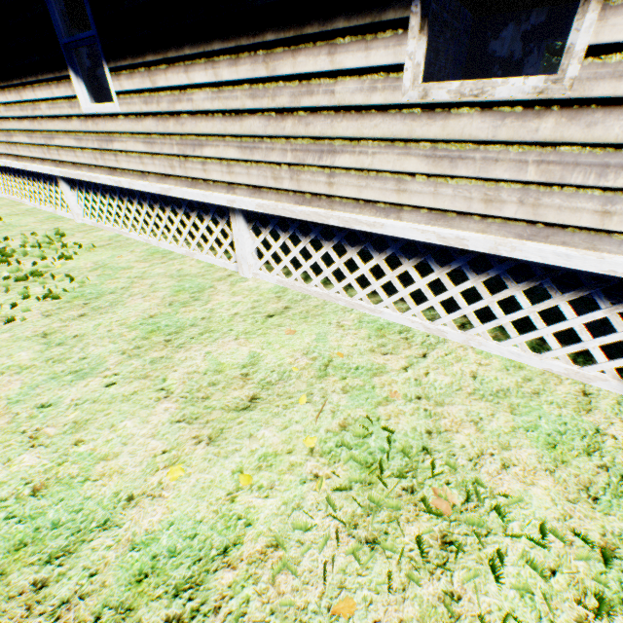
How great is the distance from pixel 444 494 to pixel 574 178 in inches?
83.6

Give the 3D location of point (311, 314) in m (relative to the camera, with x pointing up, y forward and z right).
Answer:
(-0.04, 3.49, 0.01)

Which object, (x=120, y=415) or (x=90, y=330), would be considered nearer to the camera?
(x=120, y=415)

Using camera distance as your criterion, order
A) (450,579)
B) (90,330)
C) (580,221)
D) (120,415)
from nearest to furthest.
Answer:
(450,579) < (580,221) < (120,415) < (90,330)

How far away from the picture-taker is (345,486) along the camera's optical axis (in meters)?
1.80

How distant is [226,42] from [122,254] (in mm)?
3570

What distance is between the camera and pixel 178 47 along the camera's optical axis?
10.7 ft

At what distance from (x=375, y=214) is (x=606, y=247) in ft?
5.42

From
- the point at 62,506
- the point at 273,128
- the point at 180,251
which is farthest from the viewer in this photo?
the point at 180,251

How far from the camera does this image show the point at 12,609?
1425 millimetres

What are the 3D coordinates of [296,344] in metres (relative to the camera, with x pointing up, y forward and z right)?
(-0.32, 3.05, -0.15)

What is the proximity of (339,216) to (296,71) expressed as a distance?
1.26 m

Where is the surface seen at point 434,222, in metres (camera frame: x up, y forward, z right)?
(0.74, 2.60, 1.03)

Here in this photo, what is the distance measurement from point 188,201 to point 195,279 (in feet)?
3.77

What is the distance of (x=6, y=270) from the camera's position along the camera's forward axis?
14.8 feet

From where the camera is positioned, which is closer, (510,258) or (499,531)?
(499,531)

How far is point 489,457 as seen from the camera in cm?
202

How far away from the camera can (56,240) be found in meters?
5.61

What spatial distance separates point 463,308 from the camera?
288cm

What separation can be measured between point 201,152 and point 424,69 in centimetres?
638

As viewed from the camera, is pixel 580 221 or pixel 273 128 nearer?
pixel 580 221

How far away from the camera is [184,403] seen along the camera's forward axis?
8.00 ft

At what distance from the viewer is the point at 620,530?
1.66 meters
